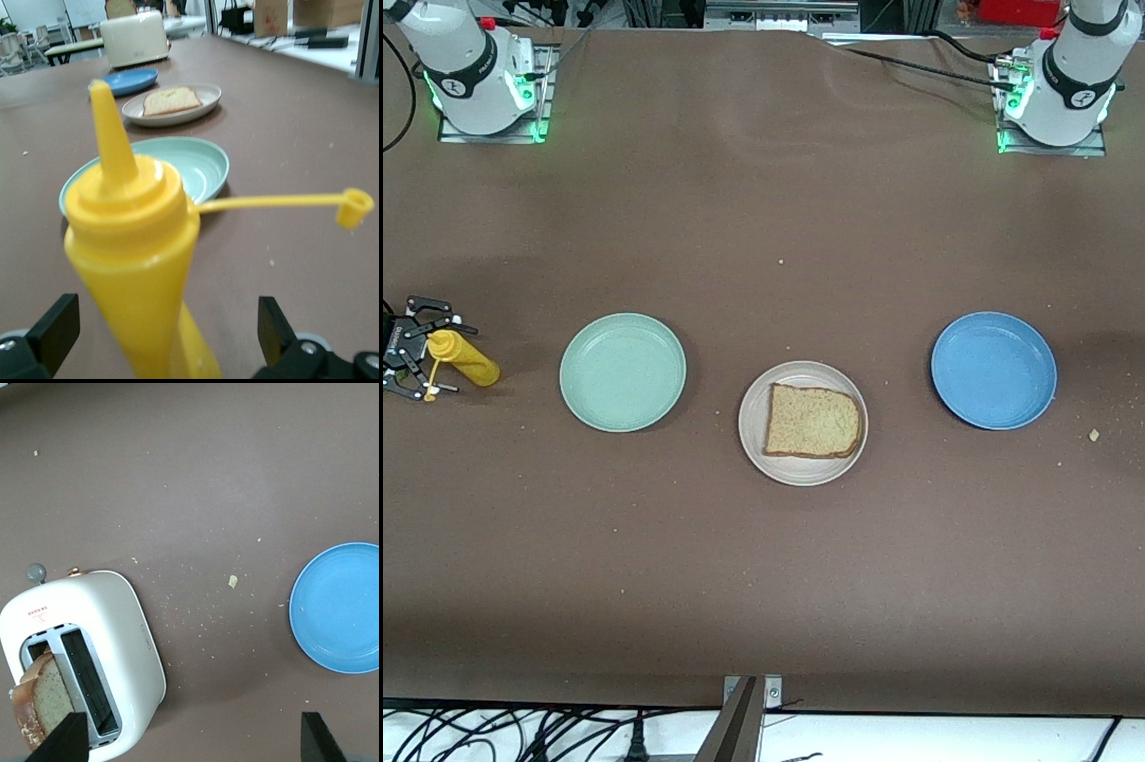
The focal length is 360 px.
The depth gap between the glossy white toaster at [84, 661] and the farther point at [353, 611] is 94 mm.
The depth gap between the point at [31, 654] and the farther point at [111, 455] is 134 mm.
The distance from the camera to the point at [170, 646] is 573 mm.
The glossy white toaster at [84, 661] and the point at [170, 646] sit about 162 mm from each other.
In the real scene, the point at [188, 577] and the point at [353, 611] are separated by 259 mm, point to point.
